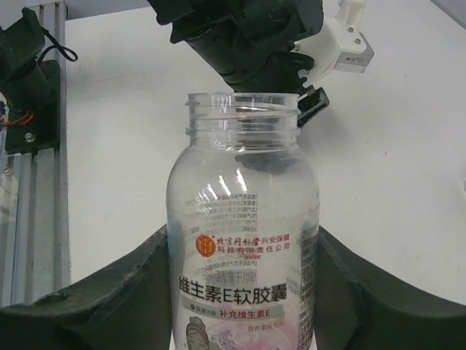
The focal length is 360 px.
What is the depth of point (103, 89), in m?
0.567
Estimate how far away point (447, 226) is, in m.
0.416
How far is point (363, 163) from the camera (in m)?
0.472
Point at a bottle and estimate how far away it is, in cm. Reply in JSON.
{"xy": [243, 191], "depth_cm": 10.1}
